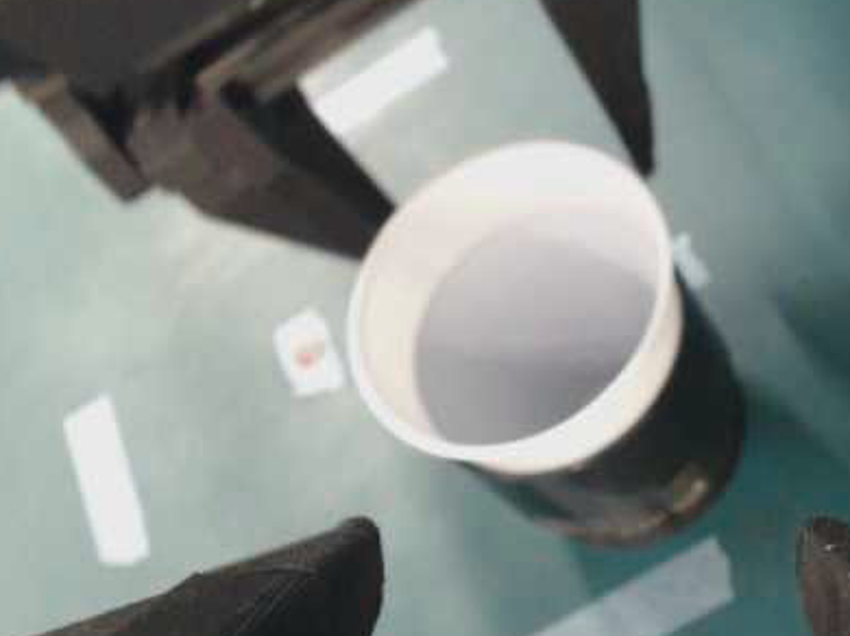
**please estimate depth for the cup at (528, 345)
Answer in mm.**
326

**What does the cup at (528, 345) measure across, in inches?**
2.7

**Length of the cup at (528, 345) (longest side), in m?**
0.103

